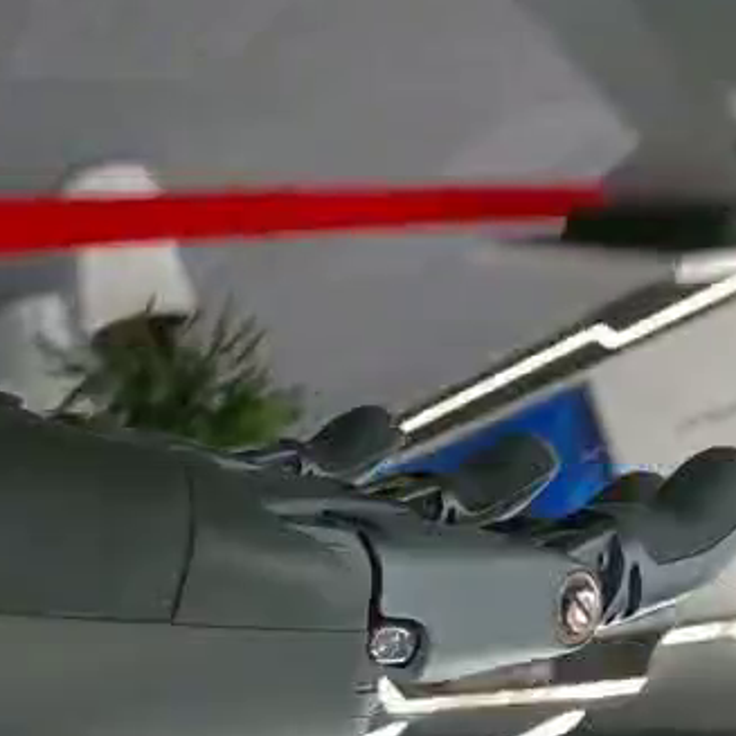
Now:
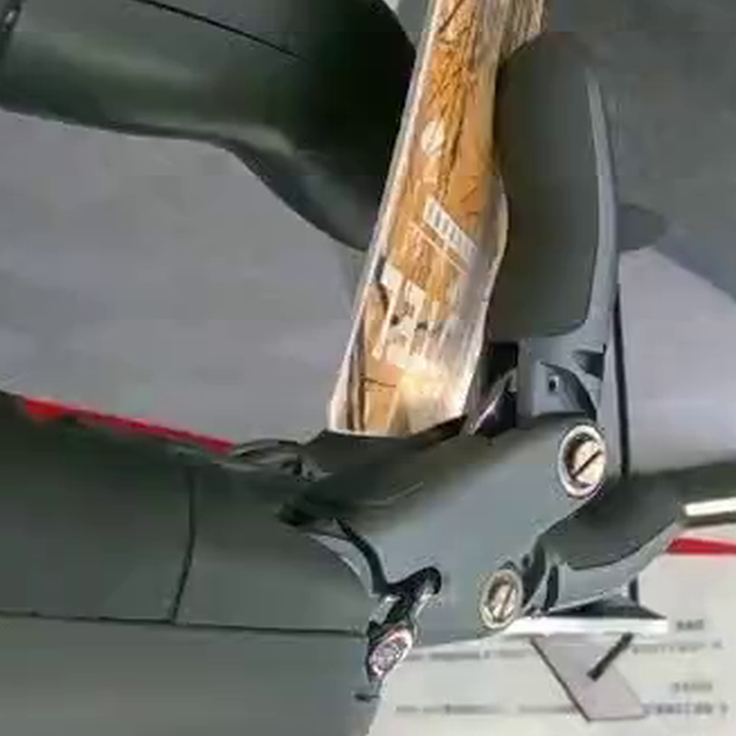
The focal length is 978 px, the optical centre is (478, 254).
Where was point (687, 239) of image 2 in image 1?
out of view
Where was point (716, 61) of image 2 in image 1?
out of view
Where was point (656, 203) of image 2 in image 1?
out of view
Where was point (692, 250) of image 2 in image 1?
out of view
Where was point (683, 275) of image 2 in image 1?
out of view
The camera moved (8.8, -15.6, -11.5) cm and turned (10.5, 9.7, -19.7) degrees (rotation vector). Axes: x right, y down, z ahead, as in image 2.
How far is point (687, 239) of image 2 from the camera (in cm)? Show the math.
Same point in image 1: out of view, so can't triangulate
Depth ≈ 266.9 cm
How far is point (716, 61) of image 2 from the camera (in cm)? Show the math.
Same point in image 1: out of view, so can't triangulate
Depth ≈ 189.8 cm
